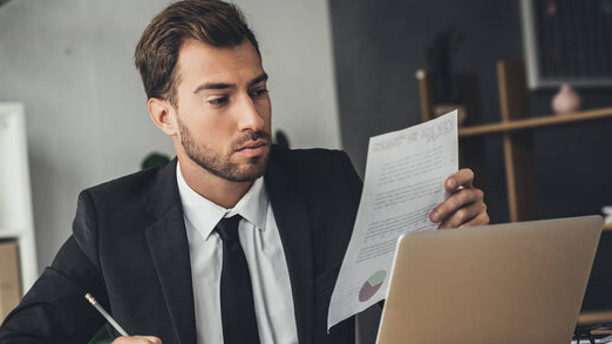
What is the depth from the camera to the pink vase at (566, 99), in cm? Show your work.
Edge pixels: (565, 83), (565, 114)
Actual size parallel to the image plane: about 13.9 cm
Apparent size = 114 - 83 = 31 px
Focal length: about 910 px
Depth = focal length * actual size / apparent size = 910 * 13.9 / 31 = 408.0 cm
